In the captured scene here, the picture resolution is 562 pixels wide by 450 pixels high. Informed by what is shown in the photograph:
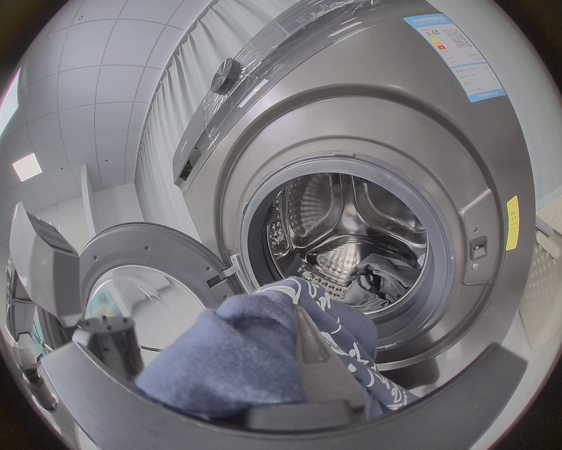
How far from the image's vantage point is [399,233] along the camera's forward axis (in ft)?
1.212

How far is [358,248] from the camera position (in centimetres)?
45.3

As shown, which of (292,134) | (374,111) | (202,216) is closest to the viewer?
(374,111)

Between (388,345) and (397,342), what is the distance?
0.052 ft

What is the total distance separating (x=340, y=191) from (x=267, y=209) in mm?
259

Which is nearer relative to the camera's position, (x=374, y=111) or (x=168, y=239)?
(x=374, y=111)

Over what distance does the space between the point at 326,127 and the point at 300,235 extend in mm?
437

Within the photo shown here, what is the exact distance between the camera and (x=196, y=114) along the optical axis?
0.243 meters

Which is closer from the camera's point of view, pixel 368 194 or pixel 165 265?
pixel 165 265

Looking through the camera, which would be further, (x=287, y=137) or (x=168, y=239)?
(x=168, y=239)

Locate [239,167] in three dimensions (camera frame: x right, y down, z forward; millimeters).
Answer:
(-66, -91, 229)

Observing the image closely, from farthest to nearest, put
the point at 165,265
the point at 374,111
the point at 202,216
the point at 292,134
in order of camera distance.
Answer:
1. the point at 202,216
2. the point at 165,265
3. the point at 292,134
4. the point at 374,111

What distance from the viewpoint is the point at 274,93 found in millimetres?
150

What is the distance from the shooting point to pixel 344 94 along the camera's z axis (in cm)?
11.8

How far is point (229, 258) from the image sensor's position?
33.0cm

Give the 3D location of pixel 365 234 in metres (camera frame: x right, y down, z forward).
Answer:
(0.254, 0.028, 0.421)

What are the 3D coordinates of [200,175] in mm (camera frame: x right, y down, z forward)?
(-169, -104, 289)

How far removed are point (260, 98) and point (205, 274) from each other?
30.6cm

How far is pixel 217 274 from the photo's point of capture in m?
0.279

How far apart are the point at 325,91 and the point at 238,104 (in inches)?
4.91

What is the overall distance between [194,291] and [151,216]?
3137 millimetres

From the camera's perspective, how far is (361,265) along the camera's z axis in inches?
11.90

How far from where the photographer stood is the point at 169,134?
1.310 meters
